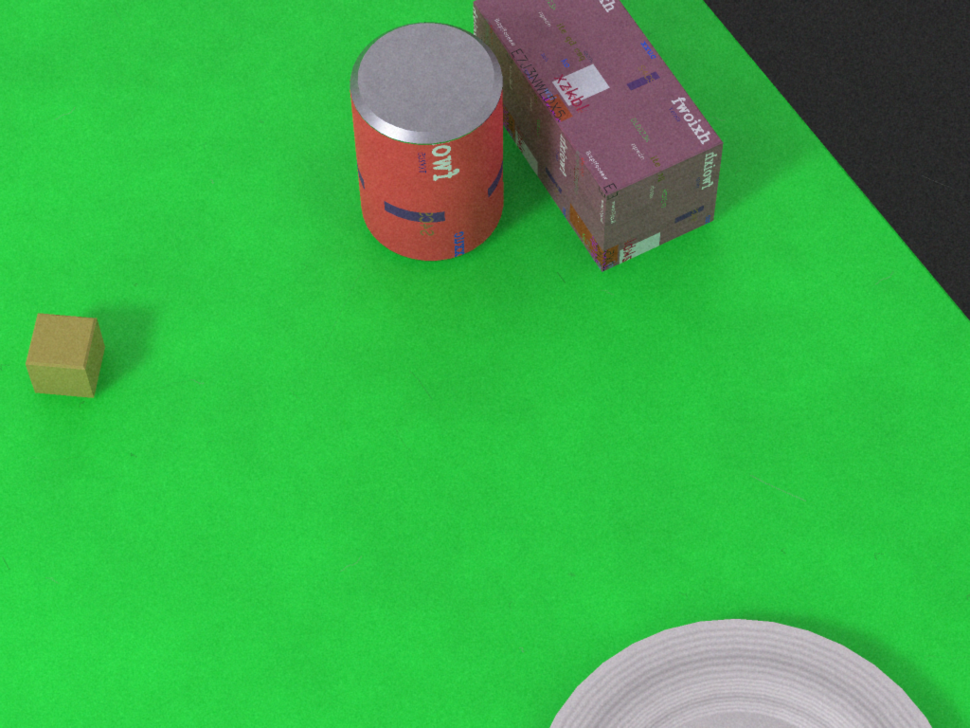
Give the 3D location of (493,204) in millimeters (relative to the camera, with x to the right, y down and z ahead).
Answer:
(5, -81, 1215)

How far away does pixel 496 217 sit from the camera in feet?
4.033

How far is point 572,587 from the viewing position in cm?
113.5

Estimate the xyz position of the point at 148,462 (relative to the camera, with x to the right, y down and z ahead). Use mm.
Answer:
(-165, 48, 1172)

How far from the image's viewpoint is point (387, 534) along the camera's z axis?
115.1cm

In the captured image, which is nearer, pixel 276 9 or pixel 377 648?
pixel 377 648

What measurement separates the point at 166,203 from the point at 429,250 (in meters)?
0.145

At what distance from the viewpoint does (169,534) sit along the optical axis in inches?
45.35

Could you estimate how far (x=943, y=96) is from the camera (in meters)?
2.326

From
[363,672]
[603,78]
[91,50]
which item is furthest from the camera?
[91,50]

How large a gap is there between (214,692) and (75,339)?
192mm

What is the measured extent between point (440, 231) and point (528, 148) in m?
0.080

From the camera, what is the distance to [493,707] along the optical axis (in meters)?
1.104

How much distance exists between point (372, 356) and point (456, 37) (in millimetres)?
165

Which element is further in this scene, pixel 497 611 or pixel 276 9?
pixel 276 9

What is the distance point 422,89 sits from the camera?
1.150 m

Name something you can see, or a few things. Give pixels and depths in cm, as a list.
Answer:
- block (65, 354): 116.9 cm

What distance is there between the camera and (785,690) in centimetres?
109.7
